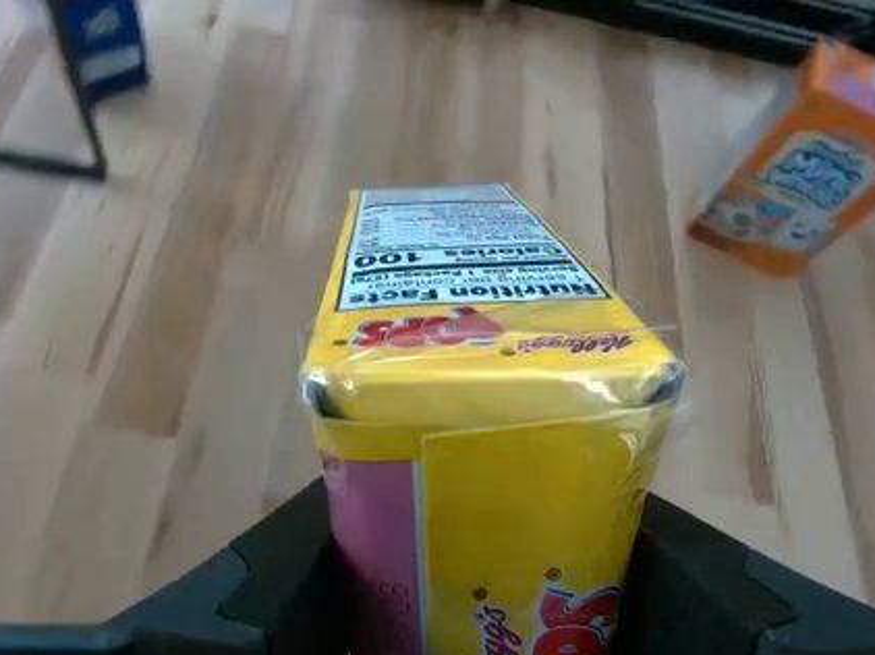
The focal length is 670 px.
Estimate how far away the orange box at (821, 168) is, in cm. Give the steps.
Actual size ≈ 7.9 cm
Edges: (760, 119), (873, 210)
Size in pixels = √((873 − 760)² + (210 − 119)²) = 145 px
Distance from the camera = focal length × actual size ÷ size in pixels = 670 × 7.9 ÷ 145 = 36.5 cm
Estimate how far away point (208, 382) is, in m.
0.330
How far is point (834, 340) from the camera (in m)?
0.418
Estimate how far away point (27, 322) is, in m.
0.326
